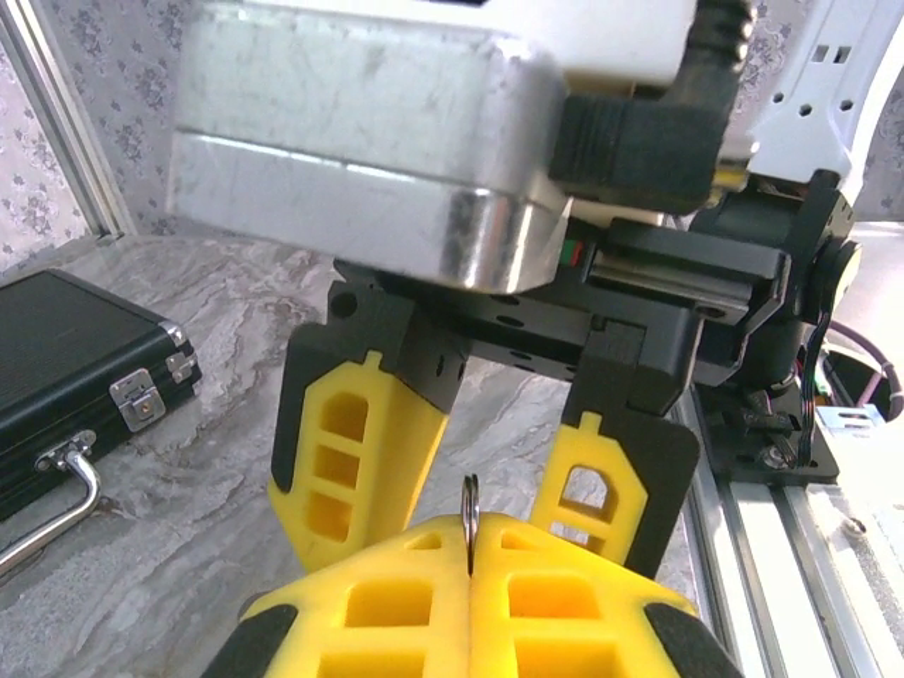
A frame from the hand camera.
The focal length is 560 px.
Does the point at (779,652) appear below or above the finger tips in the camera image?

below

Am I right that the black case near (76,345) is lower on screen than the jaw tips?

no

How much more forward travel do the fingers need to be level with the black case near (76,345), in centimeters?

26.8

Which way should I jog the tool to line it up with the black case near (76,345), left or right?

left

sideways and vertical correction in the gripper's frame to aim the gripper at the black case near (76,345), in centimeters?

left 26.8 and down 9.5

